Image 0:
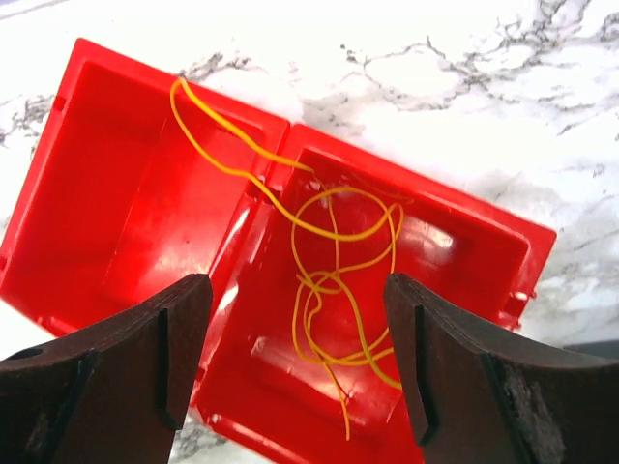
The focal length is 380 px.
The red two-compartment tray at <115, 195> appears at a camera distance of 246 mm.
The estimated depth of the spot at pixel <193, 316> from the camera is 129 mm.
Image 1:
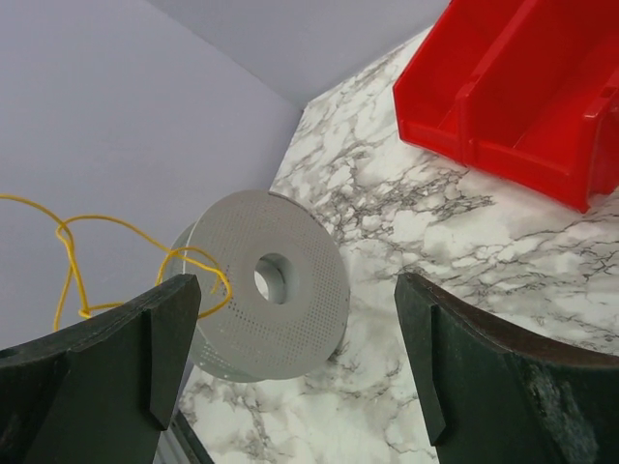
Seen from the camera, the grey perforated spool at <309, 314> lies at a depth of 406 mm.
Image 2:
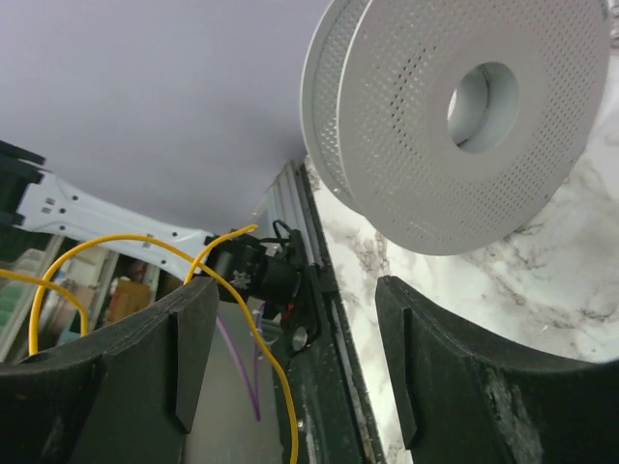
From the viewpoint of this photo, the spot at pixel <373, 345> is 386 mm away.
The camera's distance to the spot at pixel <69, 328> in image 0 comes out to 235 mm.
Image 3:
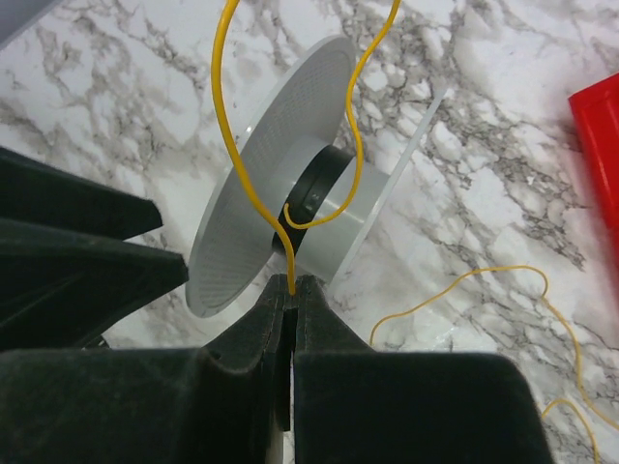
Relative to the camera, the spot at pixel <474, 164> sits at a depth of 352 mm.
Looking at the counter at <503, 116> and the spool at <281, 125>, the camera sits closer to the spool.
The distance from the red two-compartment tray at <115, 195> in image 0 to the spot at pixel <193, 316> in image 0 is 156 mm.
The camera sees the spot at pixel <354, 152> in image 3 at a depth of 361 mm.
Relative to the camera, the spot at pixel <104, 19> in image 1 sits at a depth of 723 mm.
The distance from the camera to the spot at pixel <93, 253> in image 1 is 696 mm.
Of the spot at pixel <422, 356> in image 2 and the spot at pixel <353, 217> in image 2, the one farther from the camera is the spot at pixel <353, 217> in image 2.
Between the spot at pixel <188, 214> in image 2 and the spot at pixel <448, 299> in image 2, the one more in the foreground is the spot at pixel <448, 299> in image 2.
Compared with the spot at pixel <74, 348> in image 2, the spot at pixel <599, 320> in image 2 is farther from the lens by 155 mm.
